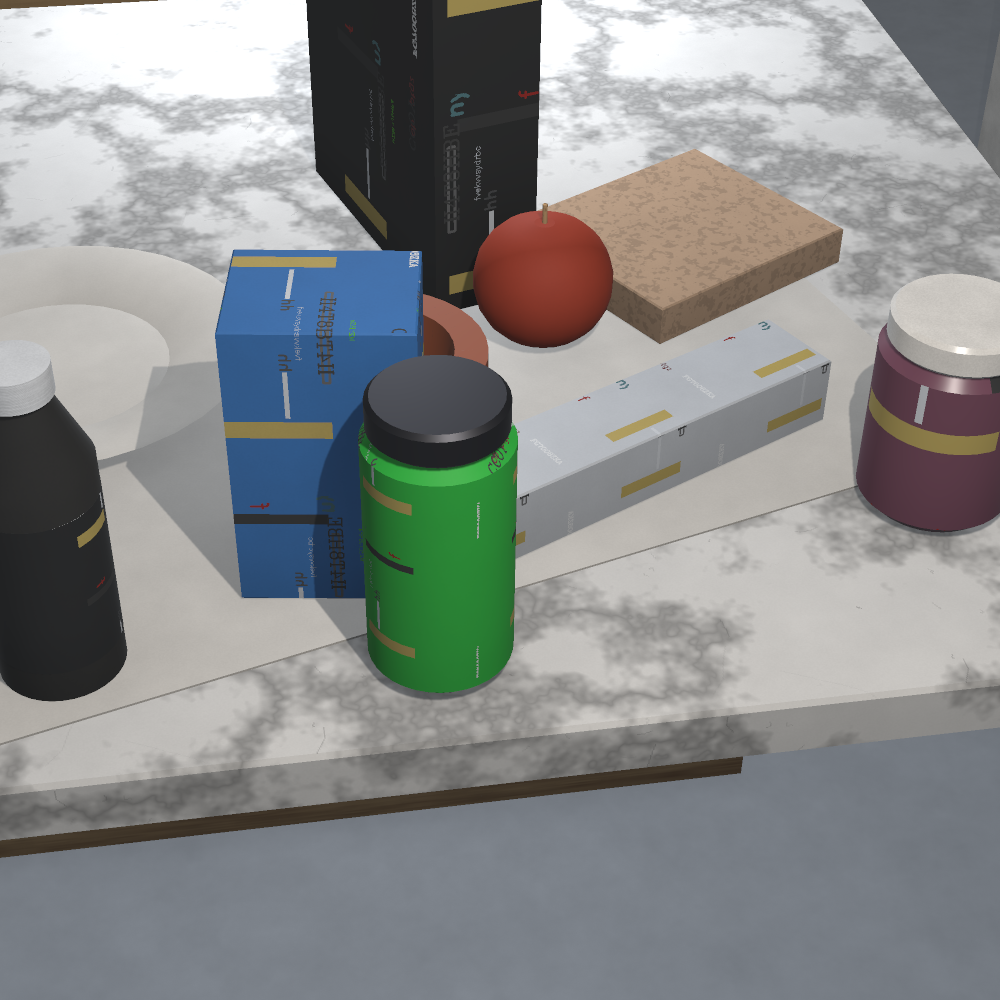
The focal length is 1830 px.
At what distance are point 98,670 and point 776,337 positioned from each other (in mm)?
359

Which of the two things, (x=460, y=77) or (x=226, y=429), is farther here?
(x=460, y=77)

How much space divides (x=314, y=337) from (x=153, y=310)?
27.2 cm

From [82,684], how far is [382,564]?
0.135 m

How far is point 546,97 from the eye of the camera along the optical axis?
115.7cm

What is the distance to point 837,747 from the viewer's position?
1.895 meters

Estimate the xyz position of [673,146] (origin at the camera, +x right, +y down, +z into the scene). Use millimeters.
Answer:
(105, -214, 1107)

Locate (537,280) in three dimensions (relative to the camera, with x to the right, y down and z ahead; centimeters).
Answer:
(1.8, -10.7, 88.7)

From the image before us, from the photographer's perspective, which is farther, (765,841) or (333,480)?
(765,841)

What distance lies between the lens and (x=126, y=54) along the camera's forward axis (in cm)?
120.0

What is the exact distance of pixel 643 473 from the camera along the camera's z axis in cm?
82.2

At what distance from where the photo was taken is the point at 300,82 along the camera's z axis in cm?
117.0

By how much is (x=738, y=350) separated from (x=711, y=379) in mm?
29

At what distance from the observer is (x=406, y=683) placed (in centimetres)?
72.8

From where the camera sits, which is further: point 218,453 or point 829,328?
point 829,328

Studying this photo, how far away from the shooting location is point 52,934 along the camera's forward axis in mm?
1697

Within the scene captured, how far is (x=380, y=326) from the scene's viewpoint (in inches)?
27.53
